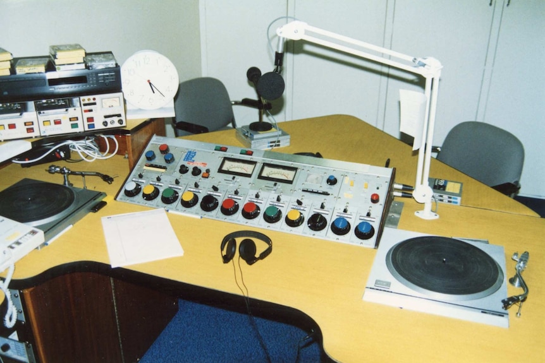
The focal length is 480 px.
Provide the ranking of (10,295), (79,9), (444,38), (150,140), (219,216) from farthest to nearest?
(444,38) → (79,9) → (150,140) → (219,216) → (10,295)

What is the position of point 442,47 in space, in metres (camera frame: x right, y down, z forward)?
(1.20, -0.94, 3.37)

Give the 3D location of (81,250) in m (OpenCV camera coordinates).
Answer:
(-0.61, 0.22, 1.53)

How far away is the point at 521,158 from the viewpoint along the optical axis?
220cm

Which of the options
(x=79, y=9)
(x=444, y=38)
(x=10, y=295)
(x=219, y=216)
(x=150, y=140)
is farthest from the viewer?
(x=444, y=38)

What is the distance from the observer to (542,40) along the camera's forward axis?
10.4 feet

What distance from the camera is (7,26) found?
85.6 inches

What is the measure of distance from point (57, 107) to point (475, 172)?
1.94 meters

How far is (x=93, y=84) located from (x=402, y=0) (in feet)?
7.58

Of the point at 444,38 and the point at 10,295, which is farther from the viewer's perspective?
the point at 444,38

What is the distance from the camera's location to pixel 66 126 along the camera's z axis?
1.94 m

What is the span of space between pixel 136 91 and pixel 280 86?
0.69 m

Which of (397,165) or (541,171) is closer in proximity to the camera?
(397,165)

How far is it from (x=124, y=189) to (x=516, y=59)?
9.10 ft

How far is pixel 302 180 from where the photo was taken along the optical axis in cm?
177

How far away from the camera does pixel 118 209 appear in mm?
1779

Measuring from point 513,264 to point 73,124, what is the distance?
1.69 meters

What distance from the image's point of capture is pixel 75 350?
1.74 meters

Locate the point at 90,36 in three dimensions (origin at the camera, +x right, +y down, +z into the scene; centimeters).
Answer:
(-102, -81, 268)

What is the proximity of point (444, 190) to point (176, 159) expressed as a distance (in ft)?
3.54

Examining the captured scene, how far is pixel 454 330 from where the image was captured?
47.9 inches

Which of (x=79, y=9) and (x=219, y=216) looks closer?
(x=219, y=216)

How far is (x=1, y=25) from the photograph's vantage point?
7.04ft
